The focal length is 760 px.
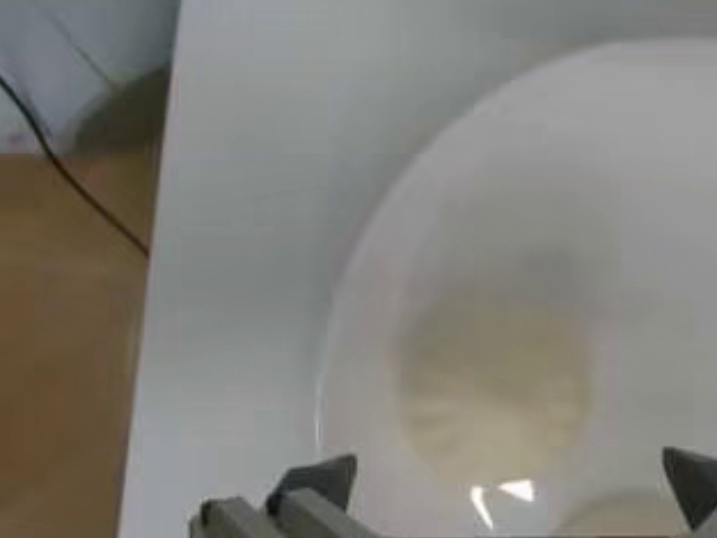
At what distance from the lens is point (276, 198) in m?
0.322

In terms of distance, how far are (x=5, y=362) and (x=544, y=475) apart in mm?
1008

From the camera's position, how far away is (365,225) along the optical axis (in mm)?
320

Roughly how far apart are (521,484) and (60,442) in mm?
977

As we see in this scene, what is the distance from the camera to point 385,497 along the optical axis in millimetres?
322

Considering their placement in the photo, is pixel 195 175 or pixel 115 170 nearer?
pixel 195 175

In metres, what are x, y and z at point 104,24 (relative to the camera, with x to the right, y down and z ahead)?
(-0.259, -0.254, 0.847)

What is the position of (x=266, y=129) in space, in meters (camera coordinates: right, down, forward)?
(-0.036, -0.057, 0.321)

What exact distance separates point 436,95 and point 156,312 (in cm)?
14.5

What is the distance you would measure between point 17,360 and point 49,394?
64mm

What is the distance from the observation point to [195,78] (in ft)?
1.055

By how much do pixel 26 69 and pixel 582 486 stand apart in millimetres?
753

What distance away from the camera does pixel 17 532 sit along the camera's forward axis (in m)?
1.158

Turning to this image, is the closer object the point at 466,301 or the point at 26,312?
the point at 466,301

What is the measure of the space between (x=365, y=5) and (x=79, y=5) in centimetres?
62.0

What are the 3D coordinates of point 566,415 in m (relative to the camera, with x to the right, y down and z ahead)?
(0.090, 0.064, 0.319)

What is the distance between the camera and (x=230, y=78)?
32.1 centimetres

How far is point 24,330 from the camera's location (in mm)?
1150

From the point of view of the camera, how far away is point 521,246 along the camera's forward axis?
0.316m

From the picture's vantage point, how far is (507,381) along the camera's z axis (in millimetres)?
319

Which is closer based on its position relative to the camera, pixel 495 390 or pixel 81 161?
pixel 495 390
